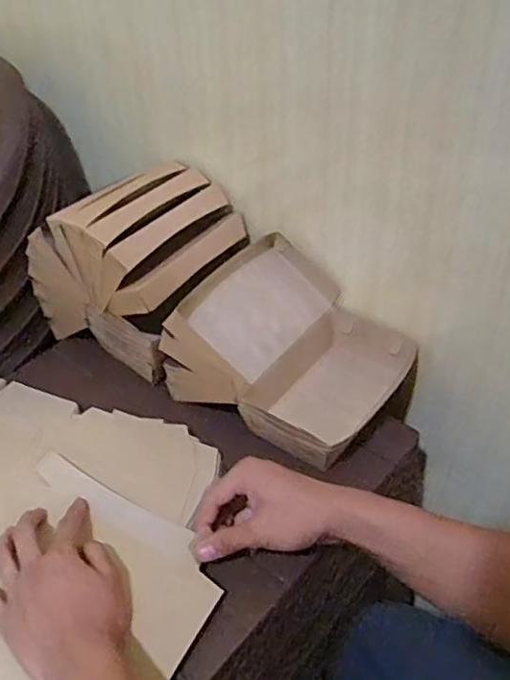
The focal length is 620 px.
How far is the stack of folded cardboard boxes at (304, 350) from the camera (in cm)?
68.4
